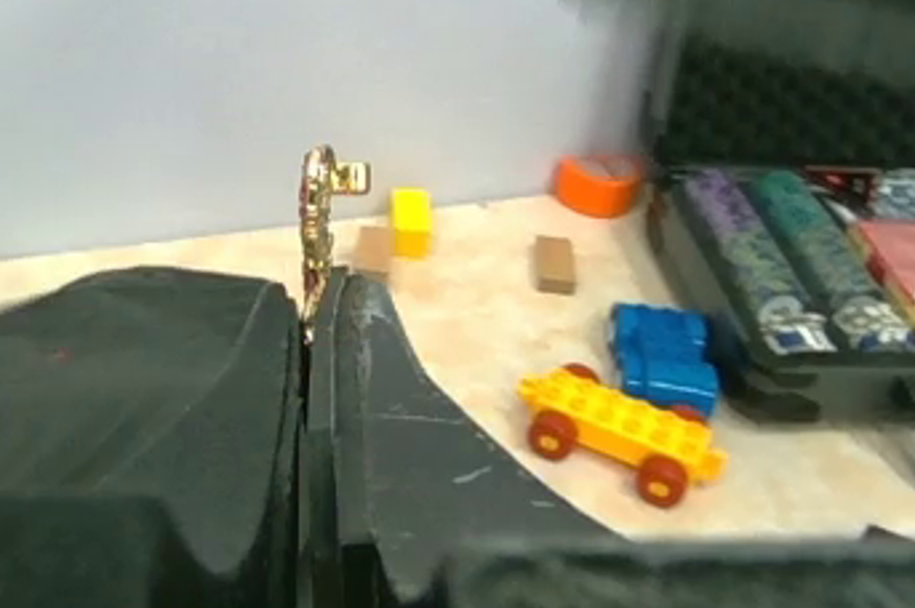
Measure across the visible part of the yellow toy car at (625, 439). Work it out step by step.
Real span ~ 11.7 cm
Edge pixels: (519, 389), (714, 482)
Apparent span = sqrt((714 - 519)**2 + (482 - 389)**2) = 216 px
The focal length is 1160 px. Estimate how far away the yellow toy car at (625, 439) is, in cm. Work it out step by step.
Distance from the camera = focal length * real span / apparent span = 1160 * 11.7 / 216 = 62.8 cm
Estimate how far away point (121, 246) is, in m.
0.80
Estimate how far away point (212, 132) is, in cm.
77.9
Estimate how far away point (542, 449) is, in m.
0.66
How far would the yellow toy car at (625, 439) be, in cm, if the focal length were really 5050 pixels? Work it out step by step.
Distance from the camera = focal length * real span / apparent span = 5050 * 11.7 / 216 = 273.5 cm
